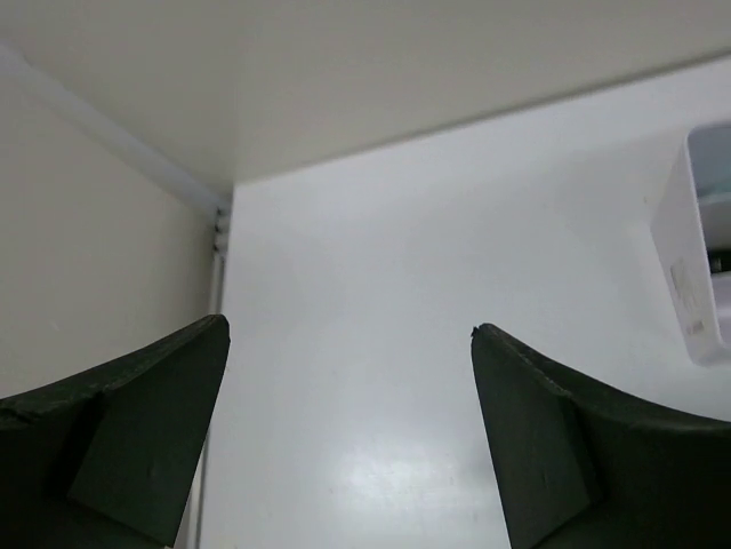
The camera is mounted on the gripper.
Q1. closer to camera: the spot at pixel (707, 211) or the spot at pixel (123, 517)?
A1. spot at pixel (123, 517)

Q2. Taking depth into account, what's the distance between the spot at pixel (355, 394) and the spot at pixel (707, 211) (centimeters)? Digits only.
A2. 34.3

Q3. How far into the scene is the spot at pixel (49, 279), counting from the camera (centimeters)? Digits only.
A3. 41.9

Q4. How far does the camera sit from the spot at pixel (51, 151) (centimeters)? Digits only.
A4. 44.4

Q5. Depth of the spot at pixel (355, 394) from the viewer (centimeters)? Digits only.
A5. 46.9

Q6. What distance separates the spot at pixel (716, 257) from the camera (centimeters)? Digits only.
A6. 38.3

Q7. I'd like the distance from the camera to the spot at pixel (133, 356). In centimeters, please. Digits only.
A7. 10.5

